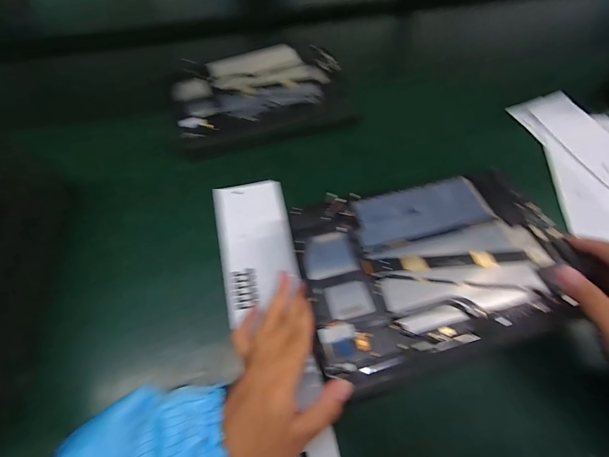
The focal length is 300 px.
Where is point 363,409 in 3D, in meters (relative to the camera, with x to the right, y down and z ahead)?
(0.066, 0.201, 0.332)

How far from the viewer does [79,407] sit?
0.305 m

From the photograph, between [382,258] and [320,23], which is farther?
[320,23]

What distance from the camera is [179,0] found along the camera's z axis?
1.138 m

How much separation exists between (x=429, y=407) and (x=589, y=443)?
0.130 metres

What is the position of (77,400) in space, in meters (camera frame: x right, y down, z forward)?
(-0.223, 0.169, 0.304)

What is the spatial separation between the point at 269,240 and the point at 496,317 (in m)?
0.226

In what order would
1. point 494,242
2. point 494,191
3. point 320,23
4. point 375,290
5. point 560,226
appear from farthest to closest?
1. point 320,23
2. point 560,226
3. point 494,191
4. point 494,242
5. point 375,290

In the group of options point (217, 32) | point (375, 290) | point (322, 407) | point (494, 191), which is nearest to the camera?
point (322, 407)

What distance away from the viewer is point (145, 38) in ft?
4.132

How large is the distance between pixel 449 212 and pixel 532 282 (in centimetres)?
9.2

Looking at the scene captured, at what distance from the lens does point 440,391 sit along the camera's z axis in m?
0.319

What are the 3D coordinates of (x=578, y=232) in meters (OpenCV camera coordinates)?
(0.337, 0.004, 0.354)

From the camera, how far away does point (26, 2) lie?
1.107 metres

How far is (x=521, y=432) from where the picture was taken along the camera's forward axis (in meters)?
0.276

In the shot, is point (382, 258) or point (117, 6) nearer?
point (382, 258)

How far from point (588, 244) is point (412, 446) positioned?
0.862 ft

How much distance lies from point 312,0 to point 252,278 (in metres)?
1.072

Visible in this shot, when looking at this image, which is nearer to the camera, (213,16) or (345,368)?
(345,368)

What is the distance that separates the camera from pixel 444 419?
31.1 centimetres

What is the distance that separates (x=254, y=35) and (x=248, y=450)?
4.479ft

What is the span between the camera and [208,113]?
40.3 cm

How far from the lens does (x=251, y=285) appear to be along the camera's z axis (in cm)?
31.2
